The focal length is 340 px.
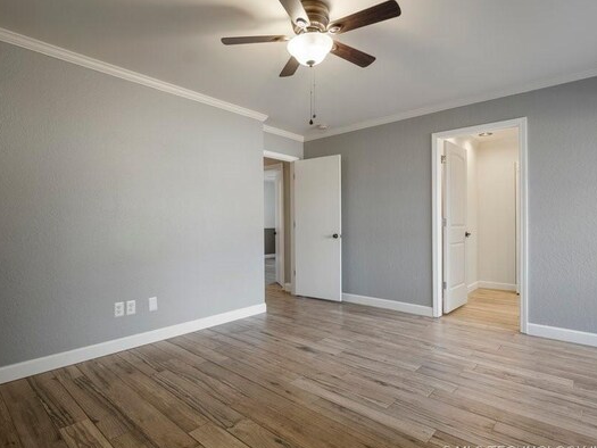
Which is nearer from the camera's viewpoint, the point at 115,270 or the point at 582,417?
the point at 582,417

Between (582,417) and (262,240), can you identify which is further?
(262,240)

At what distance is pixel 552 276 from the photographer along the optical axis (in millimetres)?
3256

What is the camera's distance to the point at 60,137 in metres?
2.51

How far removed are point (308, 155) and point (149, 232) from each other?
284cm

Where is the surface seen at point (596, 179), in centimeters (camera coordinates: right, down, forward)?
(260, -39, 305)

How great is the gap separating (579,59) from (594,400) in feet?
8.42

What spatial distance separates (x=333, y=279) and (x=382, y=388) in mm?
2428

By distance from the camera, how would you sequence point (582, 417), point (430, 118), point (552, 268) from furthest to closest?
point (430, 118) → point (552, 268) → point (582, 417)

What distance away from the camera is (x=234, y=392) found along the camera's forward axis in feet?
7.09

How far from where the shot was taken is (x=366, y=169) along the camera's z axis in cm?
450

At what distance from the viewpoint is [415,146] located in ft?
13.4

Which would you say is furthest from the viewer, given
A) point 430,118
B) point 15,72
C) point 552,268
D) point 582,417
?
point 430,118

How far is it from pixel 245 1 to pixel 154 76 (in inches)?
54.6

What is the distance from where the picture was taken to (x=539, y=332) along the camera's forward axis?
3296 mm

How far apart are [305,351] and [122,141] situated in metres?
2.40

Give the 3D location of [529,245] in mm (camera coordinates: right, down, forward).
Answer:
(2234, 204, 3354)

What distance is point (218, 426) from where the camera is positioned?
1.80 m

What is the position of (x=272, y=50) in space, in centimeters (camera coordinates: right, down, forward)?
(-20, -132, 255)

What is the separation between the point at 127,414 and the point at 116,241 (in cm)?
142

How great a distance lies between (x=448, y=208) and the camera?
4055mm

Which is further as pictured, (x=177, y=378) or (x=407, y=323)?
(x=407, y=323)

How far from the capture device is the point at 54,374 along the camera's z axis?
7.78ft
